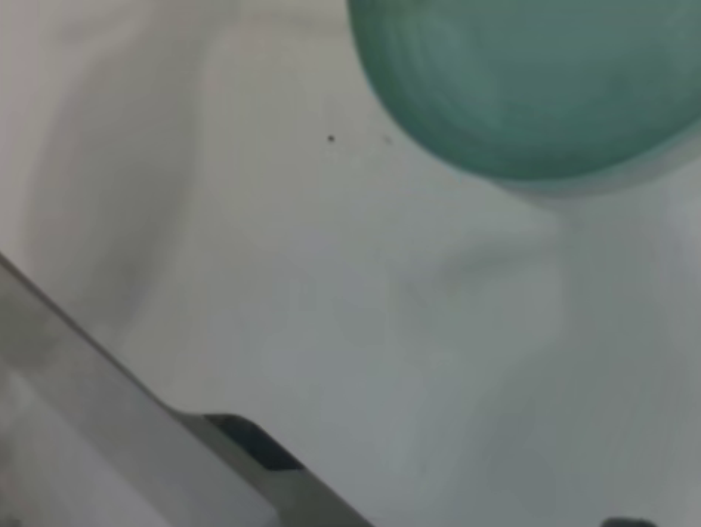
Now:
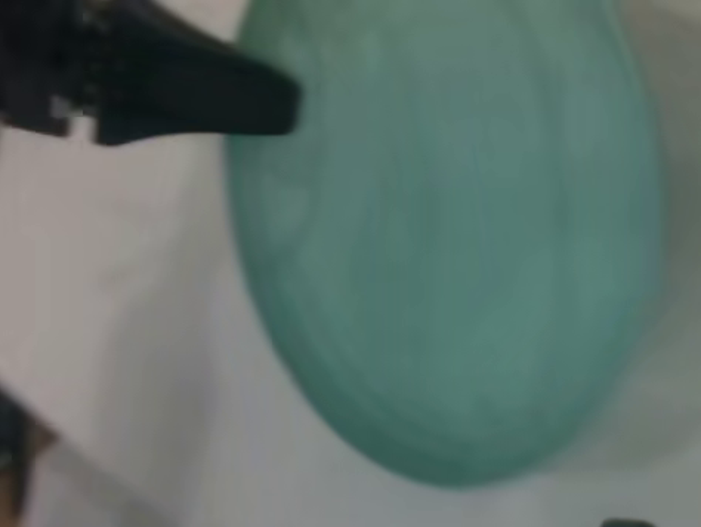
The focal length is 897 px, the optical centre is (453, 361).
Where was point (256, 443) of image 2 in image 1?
[249, 276]
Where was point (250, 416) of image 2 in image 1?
[245, 244]
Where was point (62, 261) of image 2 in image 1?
[16, 32]
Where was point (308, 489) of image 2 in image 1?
[310, 336]
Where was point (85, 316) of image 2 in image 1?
[38, 101]
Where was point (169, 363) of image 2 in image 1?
[144, 170]
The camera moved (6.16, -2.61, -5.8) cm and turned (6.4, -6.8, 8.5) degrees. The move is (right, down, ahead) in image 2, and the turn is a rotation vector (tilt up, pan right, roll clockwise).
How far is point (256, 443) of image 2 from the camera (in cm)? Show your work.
Match in image 1: (249, 276)
Lens distortion: small
Corrected for the turn = (249, 276) rotated by (-6.4, 6.8, -8.5) degrees = (356, 399)
Disparity in x = 356 - 256 = 100 px
Pixels from centre = 356 - 453 = -97 px
Depth = (focal length * move right - pixels from centre * move ahead) / disparity = (897 * 6.16 - (-97) * (-5.8)) / 100 = (5525.52 - 562.6) / 100 = 4962.92 / 100 = 49.6 cm
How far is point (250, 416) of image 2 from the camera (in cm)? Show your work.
Match in image 1: (245, 244)
Lens distortion: small
Corrected for the turn = (245, 244) rotated by (-6.4, 6.8, -8.5) degrees = (348, 369)
Disparity in x = 348 - 250 = 98 px
Pixels from centre = 348 - 453 = -105 px
Depth = (focal length * move right - pixels from centre * move ahead) / disparity = (897 * 6.16 - (-105) * (-5.8)) / 98 = (5525.52 - 609) / 98 = 4916.52 / 98 = 50.2 cm
